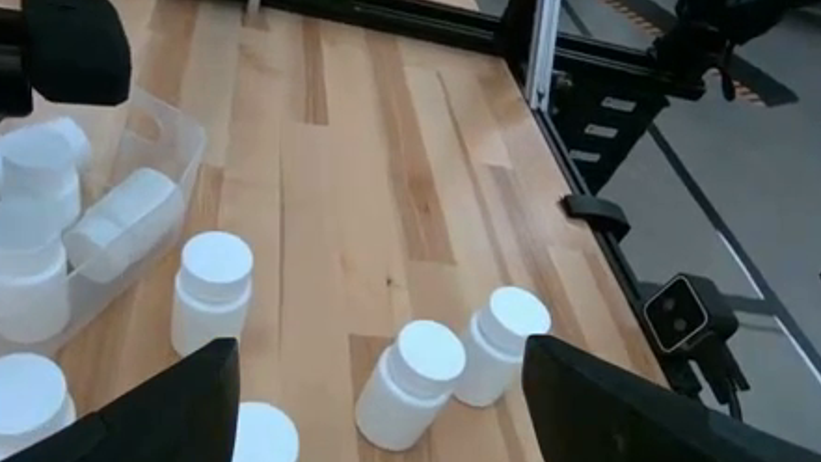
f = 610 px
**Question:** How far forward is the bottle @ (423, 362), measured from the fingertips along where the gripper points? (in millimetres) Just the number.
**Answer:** 159

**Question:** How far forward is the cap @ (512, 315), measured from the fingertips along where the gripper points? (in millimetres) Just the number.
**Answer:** 200

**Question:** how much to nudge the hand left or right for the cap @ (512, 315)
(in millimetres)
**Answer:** 86 to the right

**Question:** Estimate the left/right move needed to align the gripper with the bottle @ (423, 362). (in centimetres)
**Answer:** 3.2 to the right

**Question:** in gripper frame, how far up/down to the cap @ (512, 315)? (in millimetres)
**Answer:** 85 down

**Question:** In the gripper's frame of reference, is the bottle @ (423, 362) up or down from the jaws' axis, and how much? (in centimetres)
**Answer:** 8.9 down

